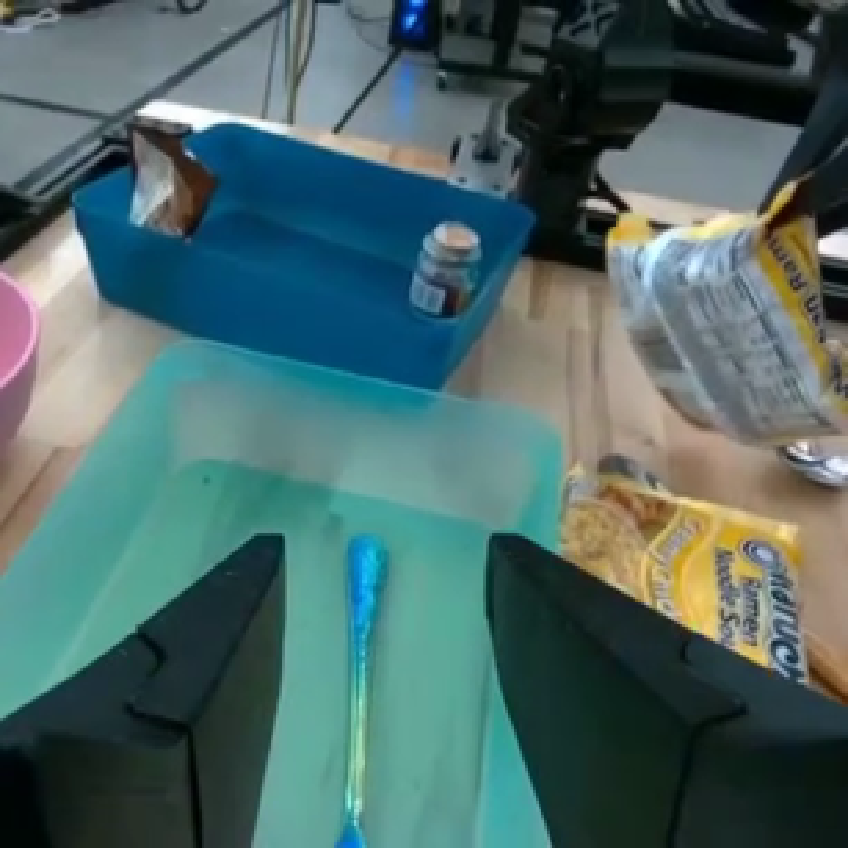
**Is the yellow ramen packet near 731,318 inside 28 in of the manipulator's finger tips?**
Yes

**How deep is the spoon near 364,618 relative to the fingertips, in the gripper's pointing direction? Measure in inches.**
Approx. 7.2 in

